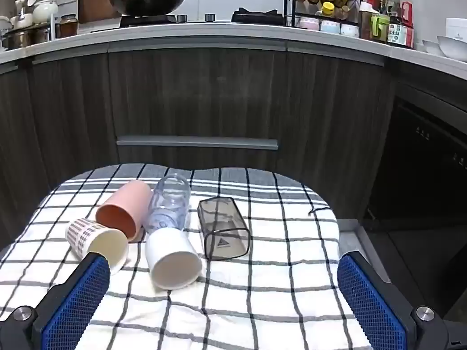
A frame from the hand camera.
[request] Planning a pinch grasp on the white cup located at 175,264: how wide is it (cm)?
[reply] 6.2
